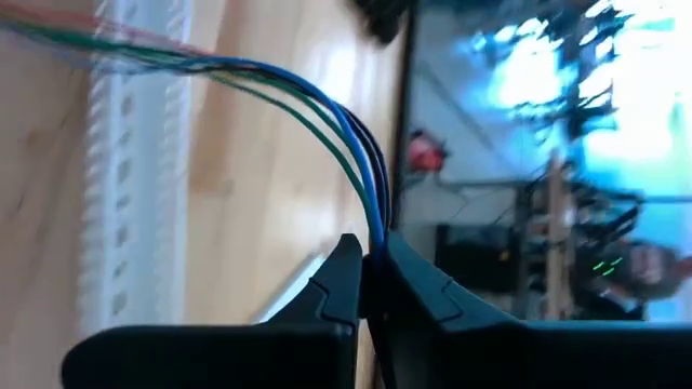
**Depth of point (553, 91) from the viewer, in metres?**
3.329 metres.

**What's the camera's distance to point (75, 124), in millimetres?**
228 millimetres.

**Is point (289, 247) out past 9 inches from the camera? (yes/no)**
Yes.

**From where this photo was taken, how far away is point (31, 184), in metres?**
0.211 metres.

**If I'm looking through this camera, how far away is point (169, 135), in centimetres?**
27.9 centimetres.

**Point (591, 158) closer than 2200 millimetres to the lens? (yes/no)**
No.

